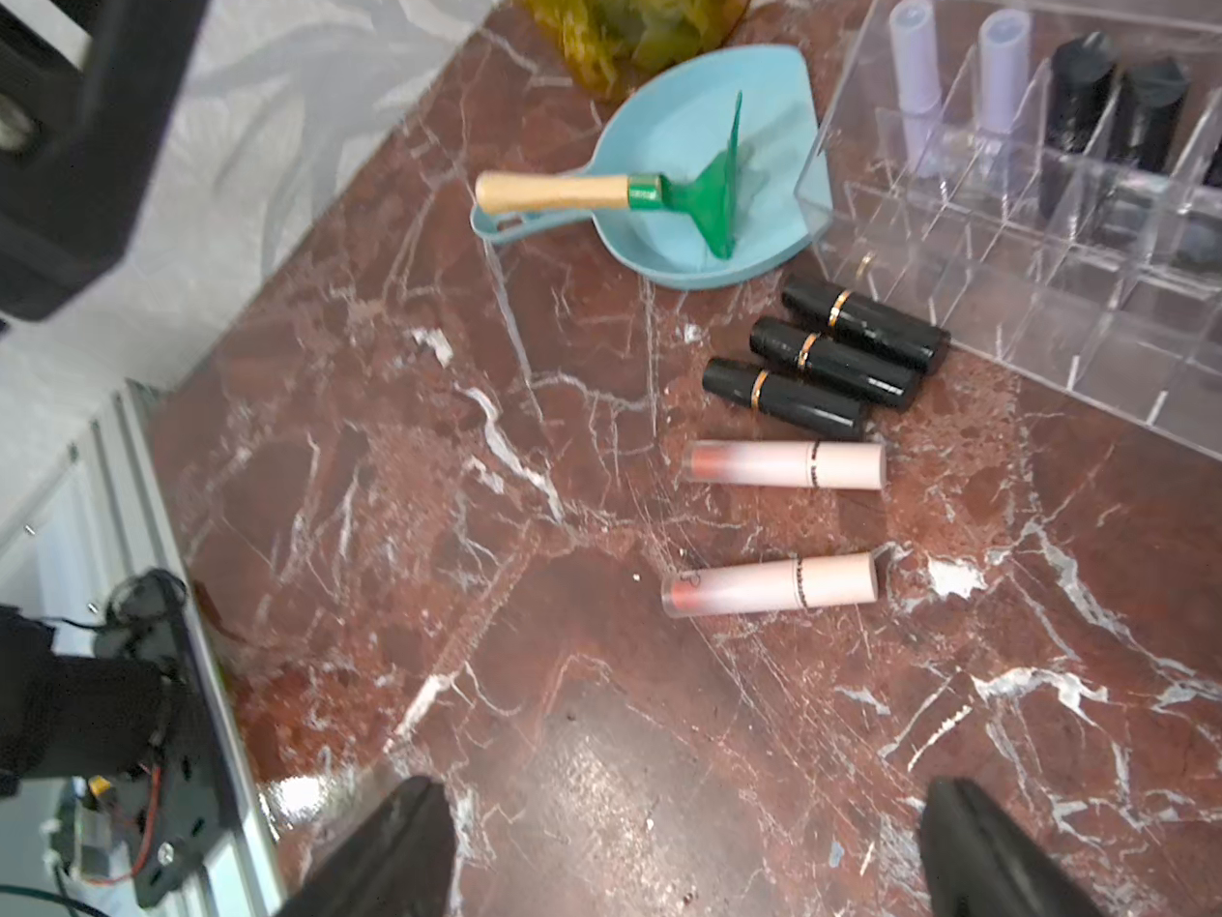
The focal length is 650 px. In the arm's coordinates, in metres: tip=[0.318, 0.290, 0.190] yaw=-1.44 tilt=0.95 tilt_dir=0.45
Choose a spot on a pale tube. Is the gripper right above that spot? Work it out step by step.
Pale tube: at (784, 585)
Going straight down, the gripper lands at: (880, 767)
Offset right in the image ≈ -0.029 m
Offset up in the image ≈ 0.063 m
Image right, in the arm's axes = (cos(yaw), sin(yaw)) = (cos(-1.44), sin(-1.44)) = (0.130, -0.991)
Image up, in the arm's axes = (-sin(yaw), cos(yaw)) = (0.991, 0.130)
Move = offset right × image right + offset up × image up = -0.029 × (0.130, -0.991) + 0.063 × (0.991, 0.130) = (0.059, 0.037) m
Target = tip + move = (0.318, 0.290) + (0.059, 0.037) = (0.377, 0.327) m
Length of the move = √(0.059² + 0.037²) = 0.070 m
Lined up (within 0.02 m)? 0.070 ≥ 0.02, so no
